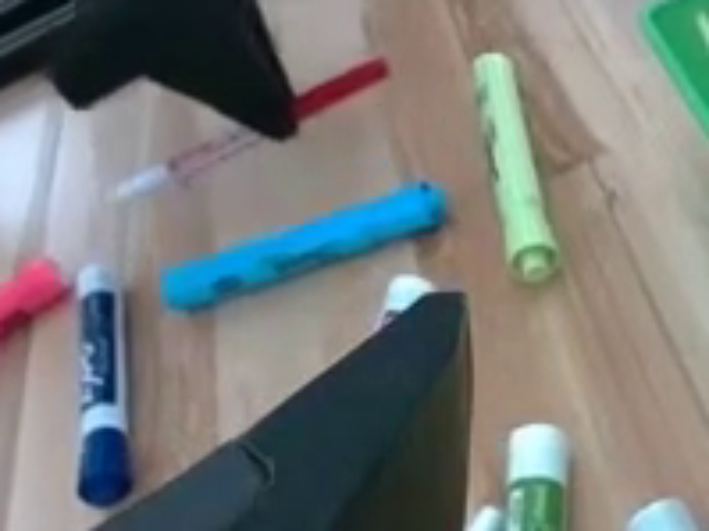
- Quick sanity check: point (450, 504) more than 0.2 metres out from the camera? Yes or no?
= No.
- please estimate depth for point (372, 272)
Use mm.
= 455
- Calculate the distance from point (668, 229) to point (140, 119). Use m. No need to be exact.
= 0.32
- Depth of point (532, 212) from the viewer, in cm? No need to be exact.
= 41
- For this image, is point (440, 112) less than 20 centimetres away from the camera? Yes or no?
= No.
